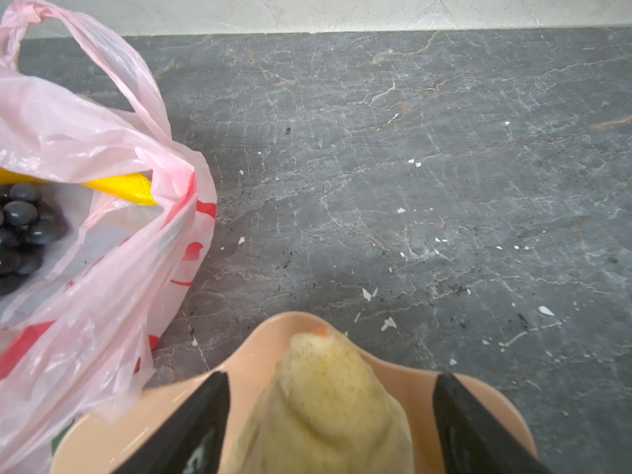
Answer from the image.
Right or left: which direction should I push the plastic bag at (81, 157) to close its gap with the photo's centre line?
=> Right
If this photo were printed on thin paper and viewed from the printed side, on which side would the plastic bag at (81, 157) be: left or right?
=> Left
